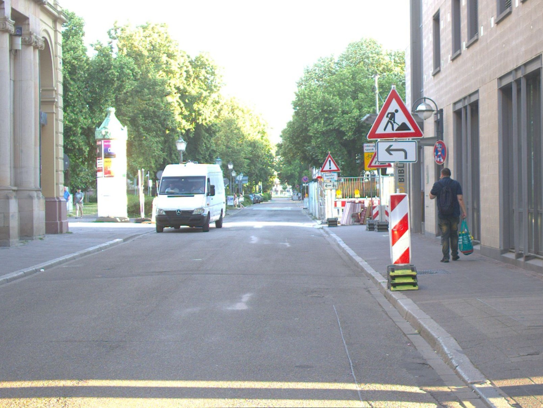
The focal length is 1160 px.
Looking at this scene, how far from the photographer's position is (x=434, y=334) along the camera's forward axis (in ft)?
39.9

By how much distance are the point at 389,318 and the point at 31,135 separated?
21006 millimetres

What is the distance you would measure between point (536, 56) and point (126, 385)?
39.7ft

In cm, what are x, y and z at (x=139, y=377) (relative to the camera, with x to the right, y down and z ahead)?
(-107, 140, 945)

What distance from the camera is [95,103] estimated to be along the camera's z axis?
7484 centimetres

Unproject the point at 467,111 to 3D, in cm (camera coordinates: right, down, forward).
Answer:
(465, -218, 2757)

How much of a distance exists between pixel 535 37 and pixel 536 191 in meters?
2.56

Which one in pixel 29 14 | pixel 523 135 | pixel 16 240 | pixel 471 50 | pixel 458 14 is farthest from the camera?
pixel 29 14

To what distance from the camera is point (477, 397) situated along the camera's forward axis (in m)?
8.77

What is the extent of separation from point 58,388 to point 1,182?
22.2 metres

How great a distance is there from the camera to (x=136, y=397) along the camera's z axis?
8570 millimetres

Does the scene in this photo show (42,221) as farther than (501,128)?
Yes

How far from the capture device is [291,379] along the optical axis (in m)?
9.46

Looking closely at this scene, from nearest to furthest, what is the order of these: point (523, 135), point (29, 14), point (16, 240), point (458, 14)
1. point (523, 135)
2. point (458, 14)
3. point (16, 240)
4. point (29, 14)

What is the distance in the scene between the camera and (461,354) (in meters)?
10.6

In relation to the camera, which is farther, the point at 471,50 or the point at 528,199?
the point at 471,50

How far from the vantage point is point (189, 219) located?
4087cm

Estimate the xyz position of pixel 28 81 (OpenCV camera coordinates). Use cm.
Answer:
(-693, -345, 3322)

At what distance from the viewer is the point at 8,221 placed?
30.3 meters

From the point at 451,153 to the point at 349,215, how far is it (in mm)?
21671

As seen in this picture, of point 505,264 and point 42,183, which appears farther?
point 42,183

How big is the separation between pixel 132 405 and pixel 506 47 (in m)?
15.1

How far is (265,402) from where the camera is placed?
853cm
